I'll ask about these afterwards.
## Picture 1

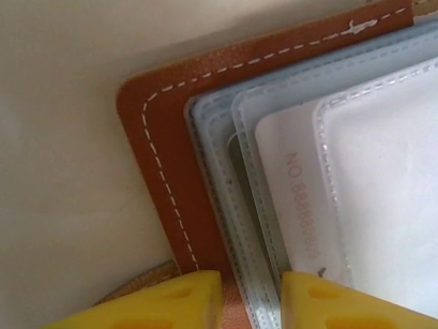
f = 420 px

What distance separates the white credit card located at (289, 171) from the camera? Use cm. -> 7.8 cm.
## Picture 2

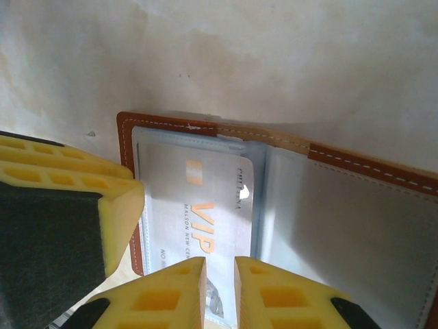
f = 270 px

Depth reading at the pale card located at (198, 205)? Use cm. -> 12.3 cm.
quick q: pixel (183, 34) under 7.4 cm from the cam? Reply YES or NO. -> NO.
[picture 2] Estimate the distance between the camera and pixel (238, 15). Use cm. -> 10.3 cm.
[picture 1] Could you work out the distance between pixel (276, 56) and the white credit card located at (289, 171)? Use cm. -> 2.1 cm.
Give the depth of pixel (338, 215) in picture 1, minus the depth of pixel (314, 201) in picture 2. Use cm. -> -2.7 cm.
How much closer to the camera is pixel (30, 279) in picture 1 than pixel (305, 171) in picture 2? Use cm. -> 2.3 cm.
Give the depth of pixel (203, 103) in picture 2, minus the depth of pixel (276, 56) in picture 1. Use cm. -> 4.7 cm.
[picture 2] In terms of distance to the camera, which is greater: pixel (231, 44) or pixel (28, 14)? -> Pixel (28, 14).
